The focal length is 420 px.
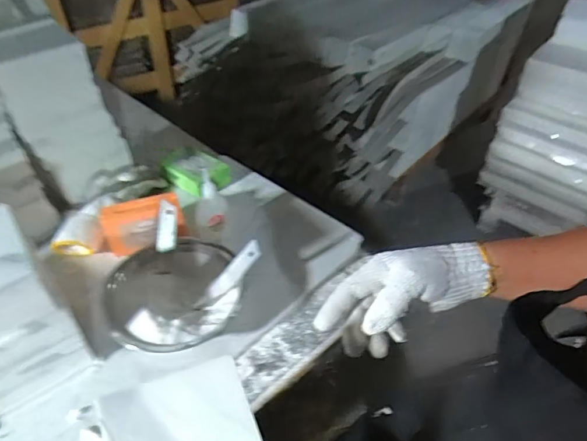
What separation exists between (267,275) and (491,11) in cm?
146.6

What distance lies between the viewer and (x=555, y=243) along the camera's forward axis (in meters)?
0.40

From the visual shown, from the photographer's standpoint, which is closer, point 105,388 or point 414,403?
point 105,388

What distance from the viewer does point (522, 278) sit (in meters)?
0.40

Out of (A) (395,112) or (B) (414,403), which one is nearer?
(B) (414,403)

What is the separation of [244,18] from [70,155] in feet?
5.05

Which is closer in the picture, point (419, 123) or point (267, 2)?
point (419, 123)

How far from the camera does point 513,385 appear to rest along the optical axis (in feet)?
0.78

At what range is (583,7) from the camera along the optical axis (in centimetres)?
114.7

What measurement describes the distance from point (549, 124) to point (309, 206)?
103.6cm

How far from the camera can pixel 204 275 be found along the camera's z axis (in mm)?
476

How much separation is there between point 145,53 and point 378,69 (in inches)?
54.71

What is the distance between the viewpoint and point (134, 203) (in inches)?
19.56

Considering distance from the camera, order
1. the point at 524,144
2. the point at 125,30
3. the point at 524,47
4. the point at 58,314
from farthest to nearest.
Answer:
the point at 125,30 > the point at 524,47 > the point at 524,144 > the point at 58,314

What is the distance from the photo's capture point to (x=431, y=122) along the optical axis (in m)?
1.59

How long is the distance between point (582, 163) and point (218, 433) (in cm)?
138.4

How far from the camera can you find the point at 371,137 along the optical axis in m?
1.51

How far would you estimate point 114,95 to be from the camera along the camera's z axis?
32.85 inches

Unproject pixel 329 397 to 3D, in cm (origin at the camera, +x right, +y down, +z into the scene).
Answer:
(10.5, 52.4, 121.8)

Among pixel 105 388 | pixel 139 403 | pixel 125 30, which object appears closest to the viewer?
pixel 139 403

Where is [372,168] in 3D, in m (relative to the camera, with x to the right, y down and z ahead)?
(0.289, -0.186, 1.614)

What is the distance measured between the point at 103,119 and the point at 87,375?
299 millimetres

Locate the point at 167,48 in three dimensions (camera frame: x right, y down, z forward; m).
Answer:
(-0.688, -0.926, 2.355)
